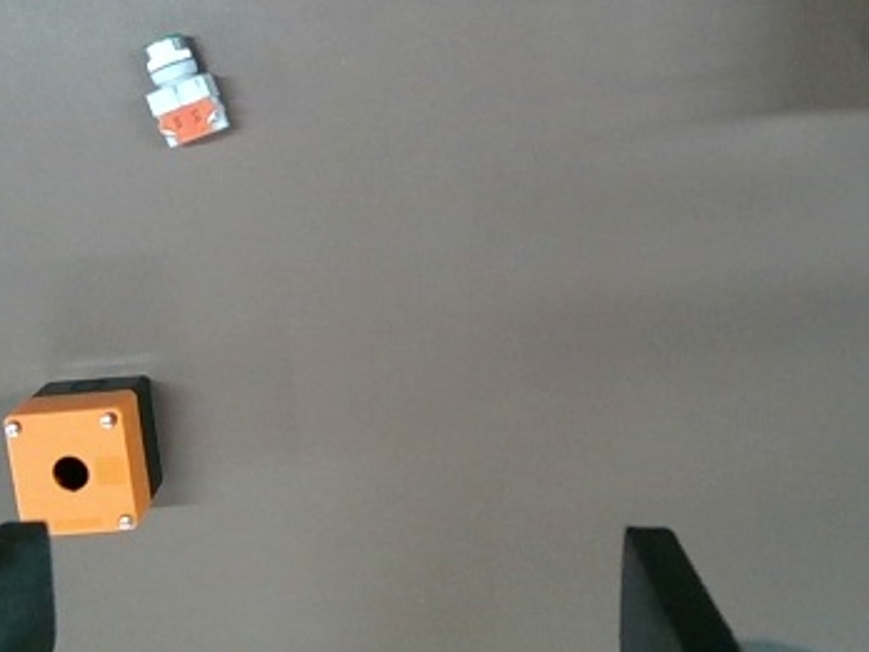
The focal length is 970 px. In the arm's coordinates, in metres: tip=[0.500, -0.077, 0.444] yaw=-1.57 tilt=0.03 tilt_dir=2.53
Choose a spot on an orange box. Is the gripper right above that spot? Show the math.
Orange box: pixel (83, 458)
Going straight down, the gripper lands at: (393, 236)
Gap right in the picture ≈ -0.185 m
Gap up in the picture ≈ -0.122 m
Picture right, in the arm's axes = (cos(yaw), sin(yaw)) = (cos(-1.57), sin(-1.57)) = (0.001, -1.000)
Picture up, in the arm's axes = (-sin(yaw), cos(yaw)) = (1.000, 0.001)
Move = gap right · picture right + gap up · picture up = -0.185 · (0.001, -1.000) + (-0.122) · (1.000, 0.001) = (-0.122, 0.185) m
Target = tip + move = (0.500, -0.077) + (-0.122, 0.185) = (0.378, 0.108) m
Distance to move = √((-0.122)² + 0.185²) = 0.222 m
Lined up (within 0.02 m)? 0.222 ≥ 0.02, so no
